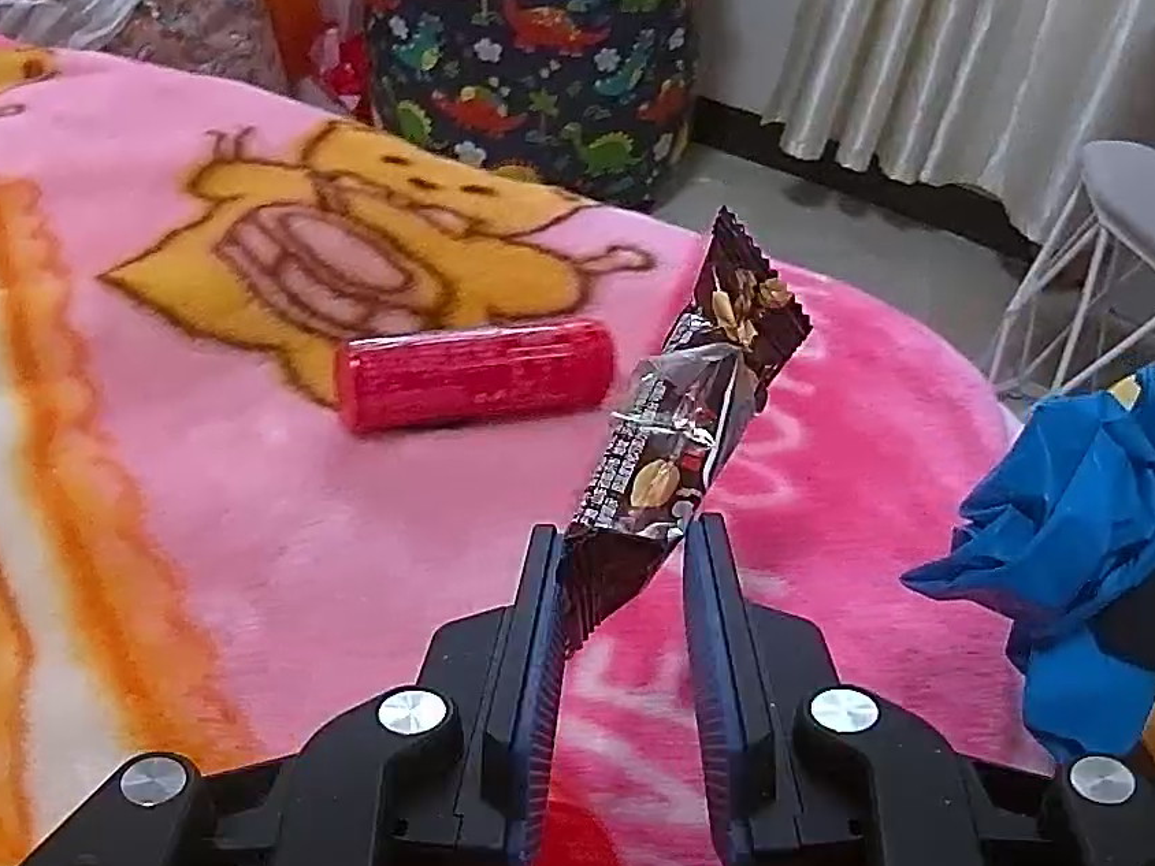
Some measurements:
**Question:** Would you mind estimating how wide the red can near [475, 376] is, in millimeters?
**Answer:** The true width of the red can near [475, 376] is 31 millimeters.

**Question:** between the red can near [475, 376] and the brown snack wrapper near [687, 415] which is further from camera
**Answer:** In terms of distance to the camera, between the red can near [475, 376] and the brown snack wrapper near [687, 415] the larger belongs to the red can.

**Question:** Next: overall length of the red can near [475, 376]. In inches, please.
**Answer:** Judging from the image, the red can near [475, 376] is about 3.7 inches long.

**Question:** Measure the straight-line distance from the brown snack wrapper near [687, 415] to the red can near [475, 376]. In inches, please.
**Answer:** The brown snack wrapper near [687, 415] and the red can near [475, 376] are 5.6 inches apart.

